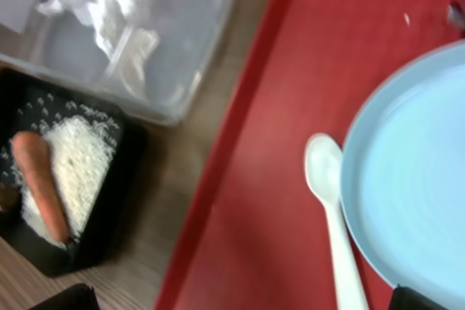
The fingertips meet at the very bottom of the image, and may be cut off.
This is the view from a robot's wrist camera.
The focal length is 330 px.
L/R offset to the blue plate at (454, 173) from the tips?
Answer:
Right 5.8 inches.
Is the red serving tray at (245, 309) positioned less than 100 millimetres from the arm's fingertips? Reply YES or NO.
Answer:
NO.
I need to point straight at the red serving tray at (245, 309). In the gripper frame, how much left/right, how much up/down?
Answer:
Right 0.1 inches; down 5.5 inches.
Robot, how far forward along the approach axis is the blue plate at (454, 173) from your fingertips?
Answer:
5.4 inches.
